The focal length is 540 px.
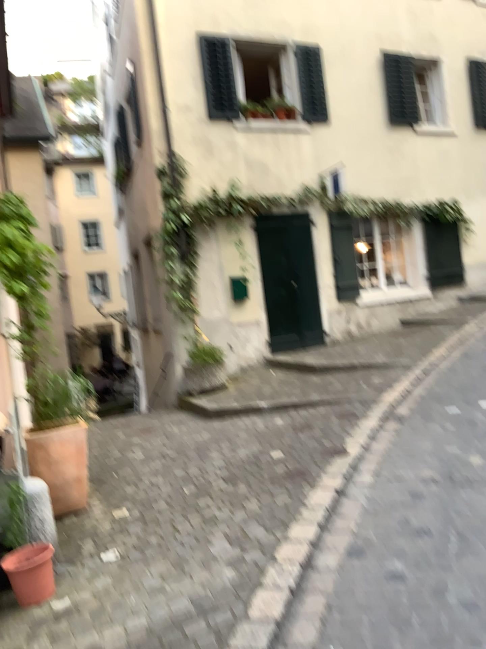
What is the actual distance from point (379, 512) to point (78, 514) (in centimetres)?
213

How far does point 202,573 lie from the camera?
275 cm

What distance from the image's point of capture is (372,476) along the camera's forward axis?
3656mm

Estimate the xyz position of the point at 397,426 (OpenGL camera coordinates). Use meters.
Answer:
(1.29, -0.87, -4.57)

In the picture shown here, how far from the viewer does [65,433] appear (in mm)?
3918

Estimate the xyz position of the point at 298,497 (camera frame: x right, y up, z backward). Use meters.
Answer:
(0.35, -1.11, -3.48)

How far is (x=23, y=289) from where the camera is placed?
13.1 feet

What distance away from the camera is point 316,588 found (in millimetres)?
2504

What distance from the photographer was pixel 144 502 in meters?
3.92

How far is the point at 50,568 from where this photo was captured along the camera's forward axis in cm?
287

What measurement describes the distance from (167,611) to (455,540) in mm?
1452

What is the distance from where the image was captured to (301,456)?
13.8ft

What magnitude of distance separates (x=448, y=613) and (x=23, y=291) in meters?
3.38

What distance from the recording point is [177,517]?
11.6ft

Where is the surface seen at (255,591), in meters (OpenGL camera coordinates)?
(0.05, -1.23, -2.49)
